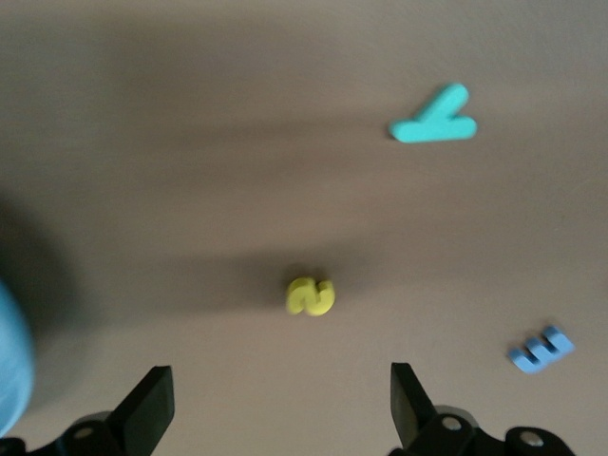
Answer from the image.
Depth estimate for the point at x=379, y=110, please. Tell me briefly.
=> Depth: 15.7 centimetres.
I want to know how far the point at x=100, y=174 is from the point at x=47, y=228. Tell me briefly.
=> My estimate is 4.0 centimetres.
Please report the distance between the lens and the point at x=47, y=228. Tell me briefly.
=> Its depth is about 16.9 centimetres.
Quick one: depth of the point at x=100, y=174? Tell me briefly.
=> I'd say 15.9 centimetres.
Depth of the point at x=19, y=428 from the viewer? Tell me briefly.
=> Somewhere near 23.8 centimetres.
